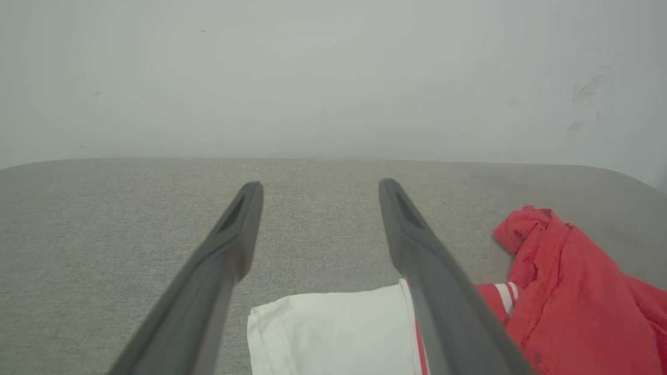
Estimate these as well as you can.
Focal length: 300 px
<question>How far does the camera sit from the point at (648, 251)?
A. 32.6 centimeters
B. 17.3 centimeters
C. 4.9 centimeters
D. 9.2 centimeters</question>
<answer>A</answer>
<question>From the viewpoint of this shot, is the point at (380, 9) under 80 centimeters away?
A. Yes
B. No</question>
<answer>A</answer>
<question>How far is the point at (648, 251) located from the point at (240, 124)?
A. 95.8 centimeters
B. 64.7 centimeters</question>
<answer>B</answer>
